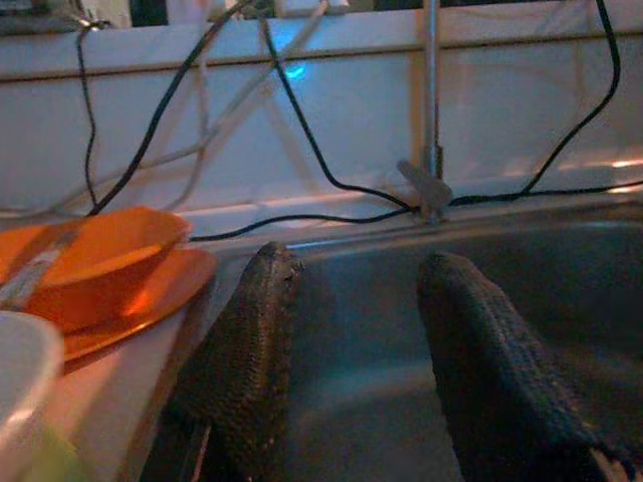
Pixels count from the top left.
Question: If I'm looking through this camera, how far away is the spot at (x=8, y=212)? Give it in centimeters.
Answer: Around 44 cm.

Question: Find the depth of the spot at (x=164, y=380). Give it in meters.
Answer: Depth: 0.23 m.

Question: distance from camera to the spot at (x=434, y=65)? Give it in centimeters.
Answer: About 42 cm.

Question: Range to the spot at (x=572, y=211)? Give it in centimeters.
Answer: Roughly 47 cm from the viewpoint.

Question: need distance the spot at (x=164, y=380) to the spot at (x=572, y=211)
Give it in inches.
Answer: Around 18 in.

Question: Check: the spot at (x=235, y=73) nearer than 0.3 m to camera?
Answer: Nope

